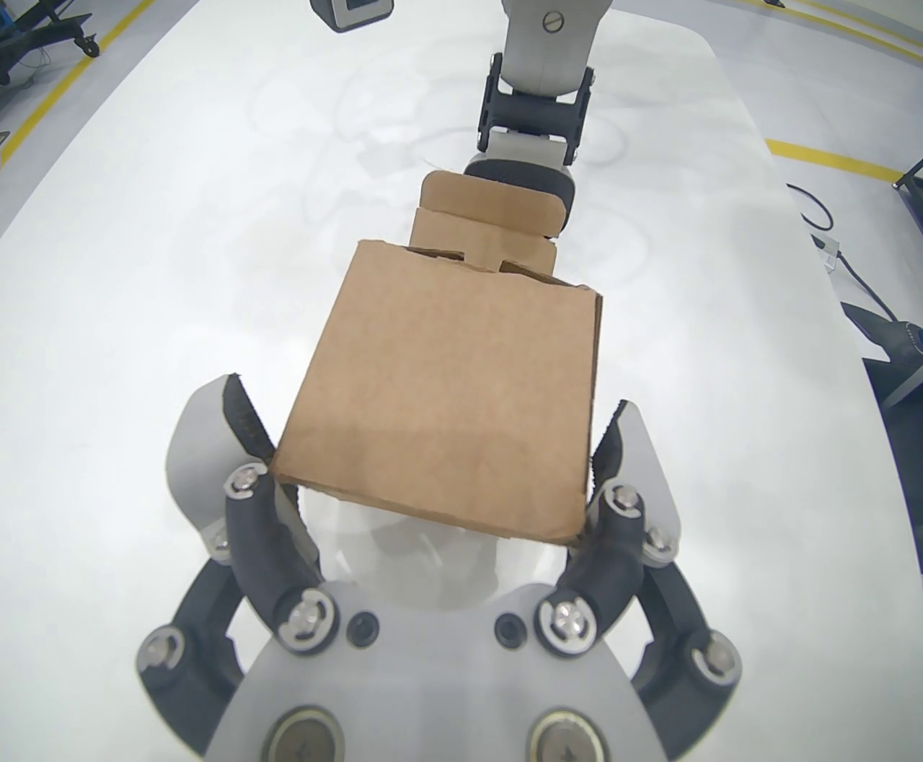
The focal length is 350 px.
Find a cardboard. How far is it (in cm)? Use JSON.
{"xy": [443, 400], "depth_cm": 9.6}
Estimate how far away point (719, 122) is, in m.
0.30
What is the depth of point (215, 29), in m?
0.32
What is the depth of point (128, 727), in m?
0.12
